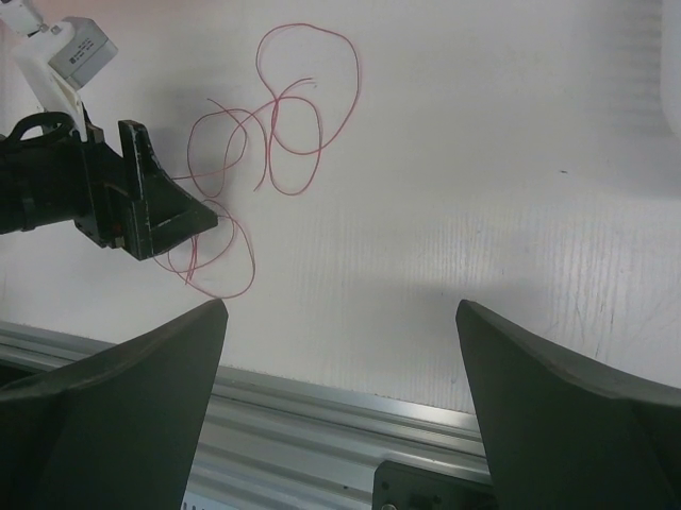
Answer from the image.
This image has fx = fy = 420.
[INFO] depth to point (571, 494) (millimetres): 76
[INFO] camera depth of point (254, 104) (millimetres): 390
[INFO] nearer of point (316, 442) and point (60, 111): point (60, 111)
